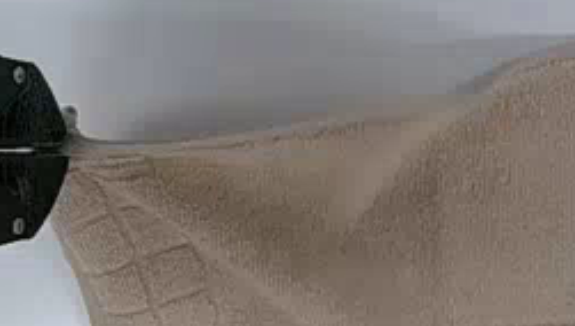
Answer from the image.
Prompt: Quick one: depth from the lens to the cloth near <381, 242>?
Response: Roughly 278 mm

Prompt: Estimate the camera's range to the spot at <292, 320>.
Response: Roughly 287 mm

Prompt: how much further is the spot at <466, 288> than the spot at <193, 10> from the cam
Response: Roughly 58 mm

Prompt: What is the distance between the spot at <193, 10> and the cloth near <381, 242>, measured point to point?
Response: Roughly 156 mm

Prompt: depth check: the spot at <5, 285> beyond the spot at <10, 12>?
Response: Yep

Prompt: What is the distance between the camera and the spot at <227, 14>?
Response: Roughly 232 mm

